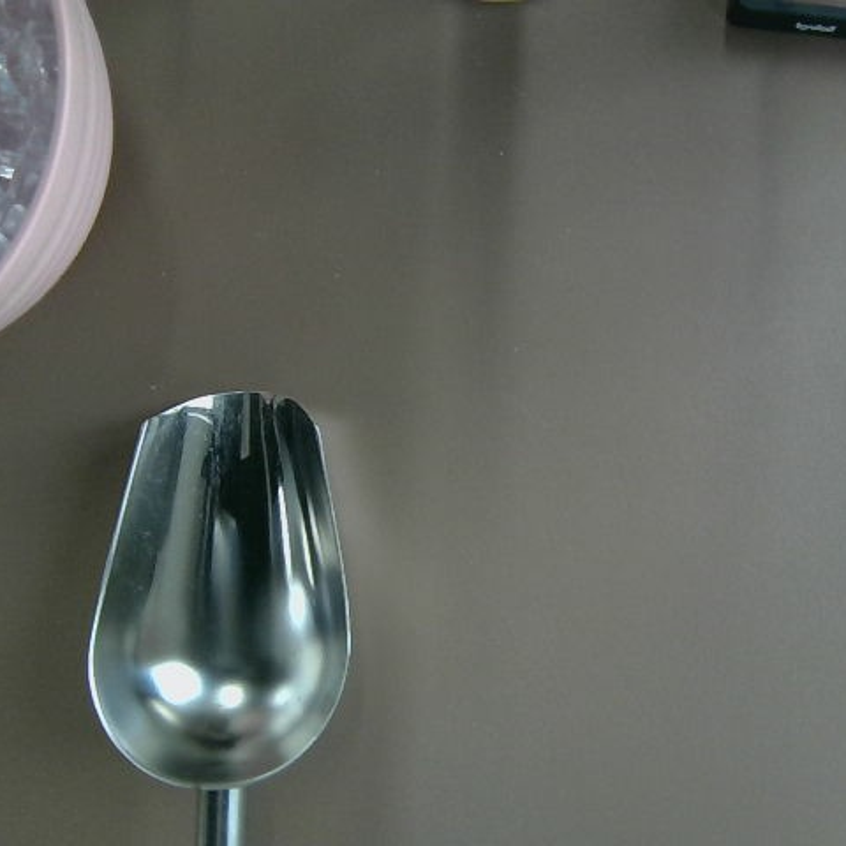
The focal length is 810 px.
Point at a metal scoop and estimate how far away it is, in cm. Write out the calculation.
Pixel: (221, 644)
Endpoints: (190, 784), (274, 399)
Apparent size = √((274 − 190)² + (784 − 399)²) = 394 px
Real size ≈ 14.8 cm
Distance from the camera = focal length × real size ÷ apparent size = 810 × 14.8 ÷ 394 = 30.4 cm
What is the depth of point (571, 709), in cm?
34.3
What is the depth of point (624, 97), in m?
0.33
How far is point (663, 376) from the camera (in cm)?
33.7
